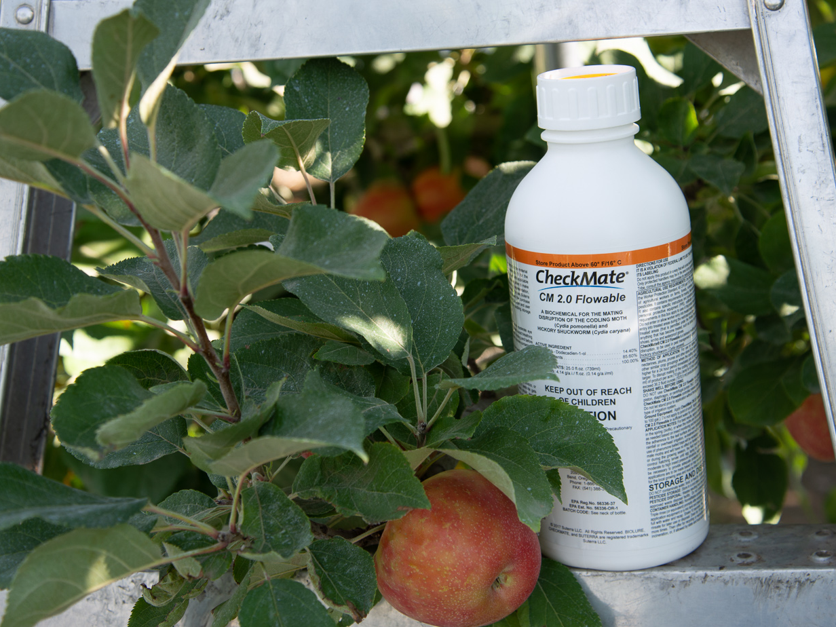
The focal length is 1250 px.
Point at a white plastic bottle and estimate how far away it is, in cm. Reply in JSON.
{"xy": [610, 321], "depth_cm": 55.1}
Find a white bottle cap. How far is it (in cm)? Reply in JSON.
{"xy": [587, 97], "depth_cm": 55.3}
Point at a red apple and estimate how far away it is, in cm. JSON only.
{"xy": [459, 555], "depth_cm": 53.2}
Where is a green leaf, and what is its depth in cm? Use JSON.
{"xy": [26, 305], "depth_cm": 44.6}
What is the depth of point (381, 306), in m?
0.541
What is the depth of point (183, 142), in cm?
49.8
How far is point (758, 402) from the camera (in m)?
0.754
